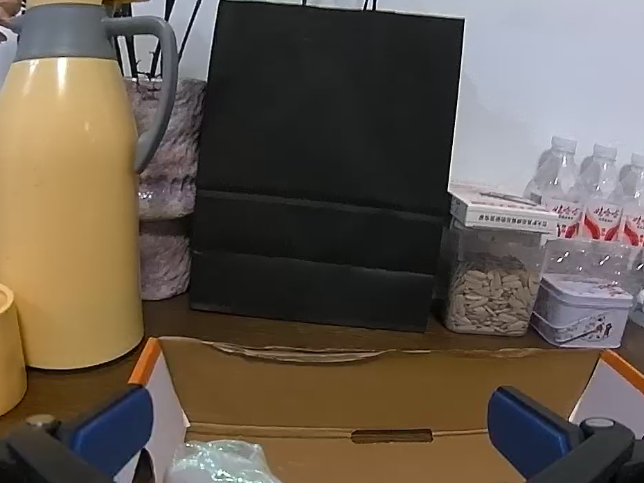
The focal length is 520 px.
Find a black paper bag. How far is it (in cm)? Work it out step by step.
Location: (329, 110)
Opposite edges: (311, 320), (339, 9)
Apparent span = sqrt((339 - 311)^2 + (320 - 9)^2) = 312 px
True span: about 32.1 cm
Distance = focal length * true span / apparent span = 520 * 32.1 / 312 = 53.5 cm
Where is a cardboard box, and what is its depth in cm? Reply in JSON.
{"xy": [368, 438], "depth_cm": 34.4}
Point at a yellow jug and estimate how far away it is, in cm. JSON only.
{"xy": [64, 156], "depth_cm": 34.5}
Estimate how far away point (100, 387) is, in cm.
37.3
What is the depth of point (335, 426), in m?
0.34
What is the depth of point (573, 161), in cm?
57.5
